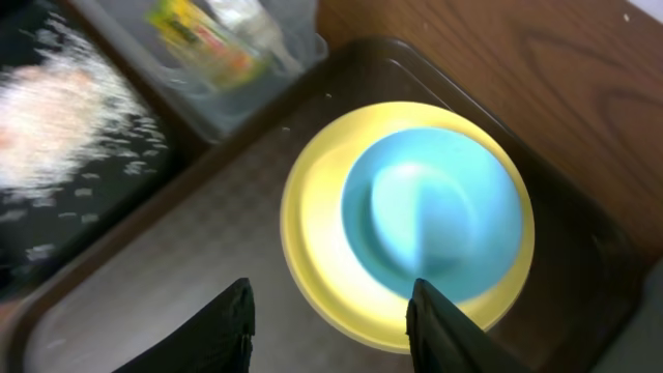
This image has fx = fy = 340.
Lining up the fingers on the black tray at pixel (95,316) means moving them 0.177 m to the left and 0.124 m down.
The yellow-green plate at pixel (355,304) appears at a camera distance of 0.248 m.
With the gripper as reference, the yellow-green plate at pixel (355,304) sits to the right.
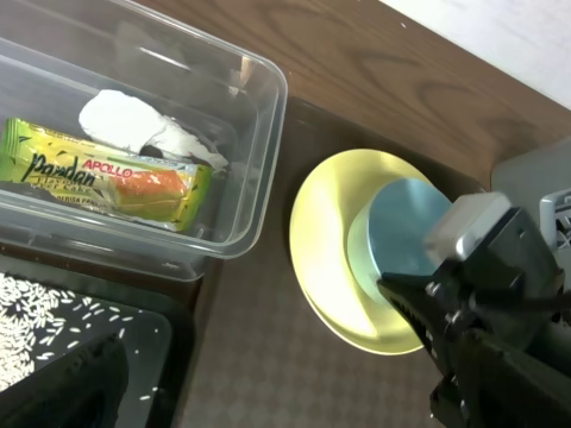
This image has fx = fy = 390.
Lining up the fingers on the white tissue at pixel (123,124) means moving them 0.118 m to the left and 0.010 m up.
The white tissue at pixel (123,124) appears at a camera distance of 0.270 m.
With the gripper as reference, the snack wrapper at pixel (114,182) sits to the left.
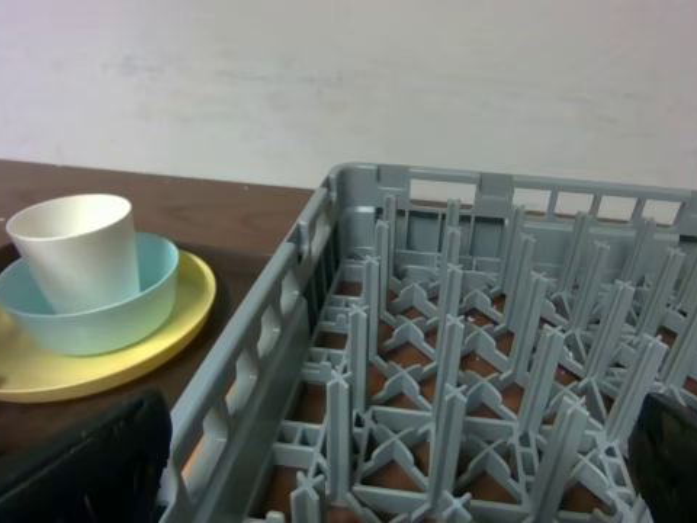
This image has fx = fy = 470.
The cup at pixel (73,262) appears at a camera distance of 0.309 m.
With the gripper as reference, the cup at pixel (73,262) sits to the left.
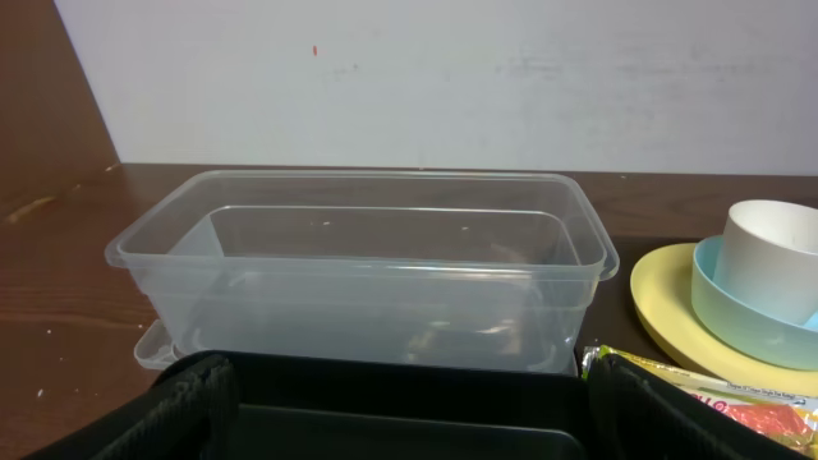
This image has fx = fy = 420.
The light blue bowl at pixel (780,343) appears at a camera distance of 0.271 m.
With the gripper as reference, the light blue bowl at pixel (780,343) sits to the right.
